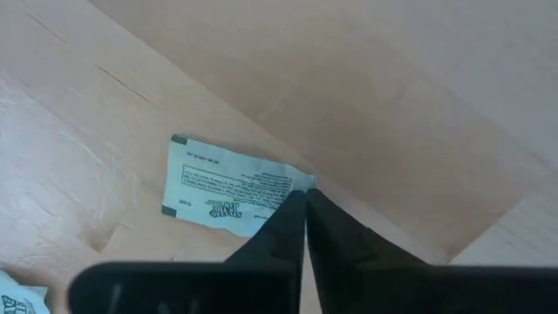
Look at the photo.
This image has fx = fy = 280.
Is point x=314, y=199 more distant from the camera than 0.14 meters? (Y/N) N
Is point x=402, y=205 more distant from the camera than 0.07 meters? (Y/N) Y
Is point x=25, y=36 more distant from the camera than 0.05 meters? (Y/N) Y
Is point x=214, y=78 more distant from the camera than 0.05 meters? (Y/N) Y
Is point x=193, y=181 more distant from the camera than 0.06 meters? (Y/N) Y
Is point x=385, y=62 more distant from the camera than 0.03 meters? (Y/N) Y
